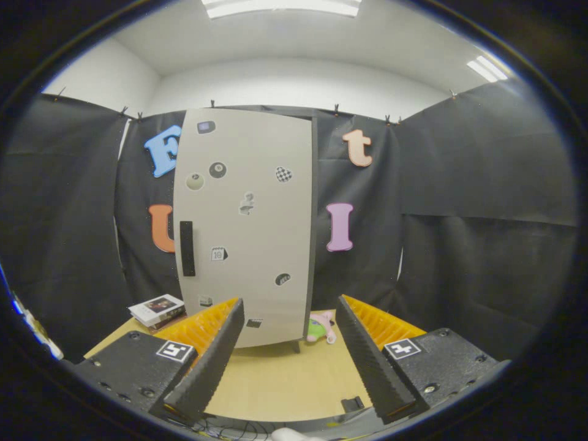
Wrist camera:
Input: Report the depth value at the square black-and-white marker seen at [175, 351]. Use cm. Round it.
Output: I'd say 6 centimeters.
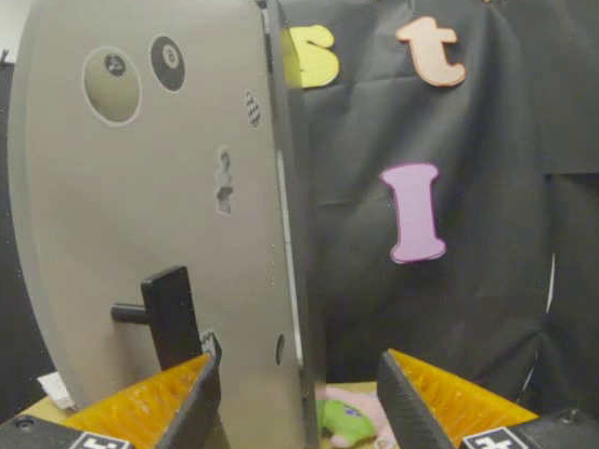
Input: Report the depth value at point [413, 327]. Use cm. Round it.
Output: I'd say 102 centimeters.
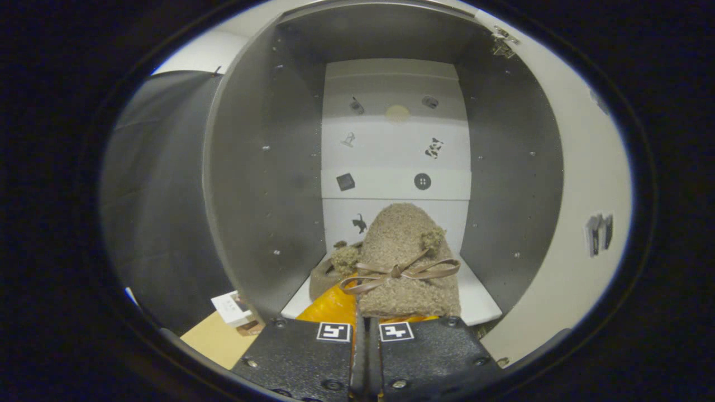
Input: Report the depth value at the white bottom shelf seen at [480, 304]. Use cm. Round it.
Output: I'd say 20 centimeters.
